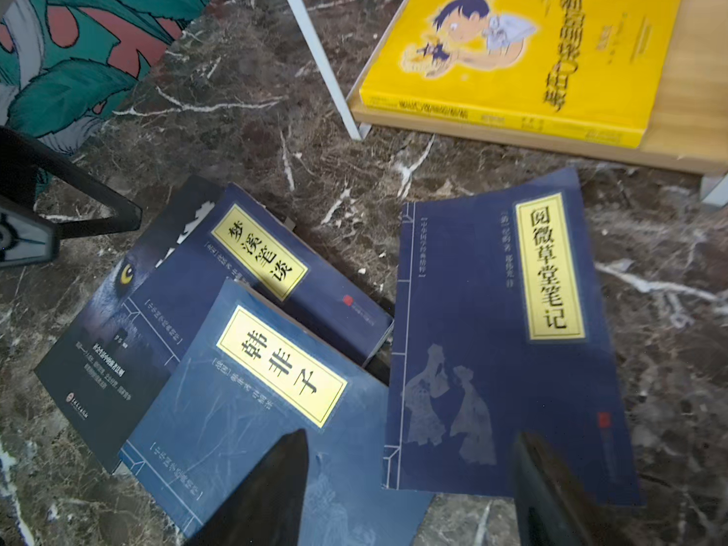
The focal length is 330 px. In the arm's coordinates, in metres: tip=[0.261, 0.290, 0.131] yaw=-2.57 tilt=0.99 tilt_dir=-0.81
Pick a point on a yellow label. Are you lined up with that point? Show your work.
Yellow label: pixel (310, 387)
Spot straight below the gripper: (454, 451)
Offset right in the picture ≈ -0.091 m
Offset up in the picture ≈ 0.035 m
Picture right, in the arm's axes = (cos(yaw), sin(yaw)) = (cos(-2.57), sin(-2.57)) = (-0.841, -0.541)
Picture up, in the arm's axes = (-sin(yaw), cos(yaw)) = (0.541, -0.841)
Move = offset right × picture right + offset up × picture up = -0.091 × (-0.841, -0.541) + 0.035 × (0.541, -0.841) = (0.095, 0.020) m
New position = tip + move = (0.261, 0.290) + (0.095, 0.020) = (0.356, 0.310) m
Length of the move = √(0.095² + 0.020²) = 0.097 m
Lined up (within 0.02 m)? 0.097 ≥ 0.02, so no
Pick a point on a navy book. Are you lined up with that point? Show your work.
Navy book: pixel (261, 382)
Spot straight below the gripper: (454, 451)
Offset right in the picture ≈ -0.125 m
Offset up in the picture ≈ 0.039 m
Picture right, in the arm's axes = (cos(yaw), sin(yaw)) = (cos(-2.57), sin(-2.57)) = (-0.841, -0.541)
Picture up, in the arm's axes = (-sin(yaw), cos(yaw)) = (0.541, -0.841)
Move = offset right × picture right + offset up × picture up = -0.125 × (-0.841, -0.541) + 0.039 × (0.541, -0.841) = (0.126, 0.035) m
New position = tip + move = (0.261, 0.290) + (0.126, 0.035) = (0.387, 0.325) m
Length of the move = √(0.126² + 0.035²) = 0.131 m
Lined up (within 0.02 m)? 0.131 ≥ 0.02, so no
